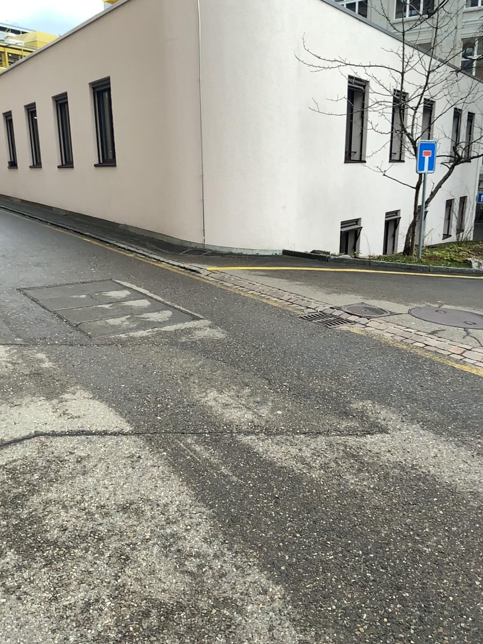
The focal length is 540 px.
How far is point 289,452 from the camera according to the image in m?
2.97

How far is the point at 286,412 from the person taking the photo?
3.45m

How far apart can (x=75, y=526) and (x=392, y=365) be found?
2.90 metres

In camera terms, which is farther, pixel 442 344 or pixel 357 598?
pixel 442 344

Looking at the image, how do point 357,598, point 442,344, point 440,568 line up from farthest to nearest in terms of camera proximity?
1. point 442,344
2. point 440,568
3. point 357,598

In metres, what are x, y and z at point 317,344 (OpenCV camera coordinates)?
(0.69, 0.27, 4.84)

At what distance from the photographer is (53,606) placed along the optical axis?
1900mm

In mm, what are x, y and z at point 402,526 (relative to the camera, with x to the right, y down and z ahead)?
(723, 940, 2389)

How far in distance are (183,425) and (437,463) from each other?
1459 mm

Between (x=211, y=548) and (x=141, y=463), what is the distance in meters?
0.75

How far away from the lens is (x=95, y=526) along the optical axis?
231 centimetres

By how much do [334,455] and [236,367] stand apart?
4.56 ft

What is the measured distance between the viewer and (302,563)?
214 centimetres

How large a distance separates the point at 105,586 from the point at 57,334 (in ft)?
10.3

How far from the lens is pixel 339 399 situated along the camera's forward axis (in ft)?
12.0

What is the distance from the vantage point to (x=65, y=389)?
365 centimetres

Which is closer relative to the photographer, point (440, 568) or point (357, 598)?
point (357, 598)

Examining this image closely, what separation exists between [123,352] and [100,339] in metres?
0.41

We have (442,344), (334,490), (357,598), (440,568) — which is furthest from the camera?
(442,344)

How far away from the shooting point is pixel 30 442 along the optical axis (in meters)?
2.97

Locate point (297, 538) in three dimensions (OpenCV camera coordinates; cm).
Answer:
(24, 95, 228)

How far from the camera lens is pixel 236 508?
2.47m

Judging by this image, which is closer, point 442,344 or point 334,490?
point 334,490
